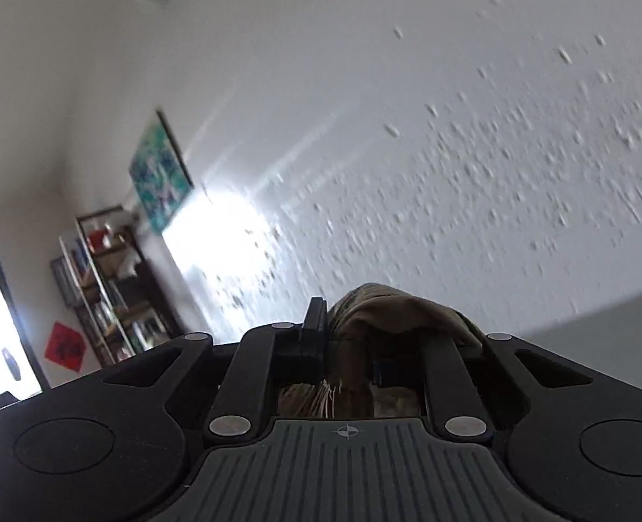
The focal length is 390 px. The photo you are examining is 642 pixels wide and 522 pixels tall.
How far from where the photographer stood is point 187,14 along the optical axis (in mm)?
1230

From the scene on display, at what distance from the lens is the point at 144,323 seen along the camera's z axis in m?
2.043

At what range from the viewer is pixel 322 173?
1067mm

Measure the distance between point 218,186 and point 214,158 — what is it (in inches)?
4.02

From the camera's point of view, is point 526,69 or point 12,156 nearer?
point 526,69

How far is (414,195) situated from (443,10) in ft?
1.396

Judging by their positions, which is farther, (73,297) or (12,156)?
(73,297)

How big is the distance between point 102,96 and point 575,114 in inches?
85.31

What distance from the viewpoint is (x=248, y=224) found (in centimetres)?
134.0

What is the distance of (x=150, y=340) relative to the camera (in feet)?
6.637

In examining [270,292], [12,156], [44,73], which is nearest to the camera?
[270,292]

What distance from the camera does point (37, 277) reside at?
2518 millimetres

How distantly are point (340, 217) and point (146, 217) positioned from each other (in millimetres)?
1230

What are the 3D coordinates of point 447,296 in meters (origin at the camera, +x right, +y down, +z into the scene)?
(0.302, 0.087, 0.929)

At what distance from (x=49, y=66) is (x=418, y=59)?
77.97 inches

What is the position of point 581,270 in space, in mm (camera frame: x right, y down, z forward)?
(528, 31, 693)

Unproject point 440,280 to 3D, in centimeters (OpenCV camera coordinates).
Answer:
(28.5, 4.9, 92.7)

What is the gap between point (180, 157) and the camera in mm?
1519

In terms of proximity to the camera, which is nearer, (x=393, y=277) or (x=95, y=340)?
(x=393, y=277)

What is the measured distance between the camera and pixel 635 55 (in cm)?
47.9

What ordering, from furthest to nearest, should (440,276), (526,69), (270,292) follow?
(270,292)
(440,276)
(526,69)

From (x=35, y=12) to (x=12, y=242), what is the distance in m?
1.924

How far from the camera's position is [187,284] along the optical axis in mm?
1785
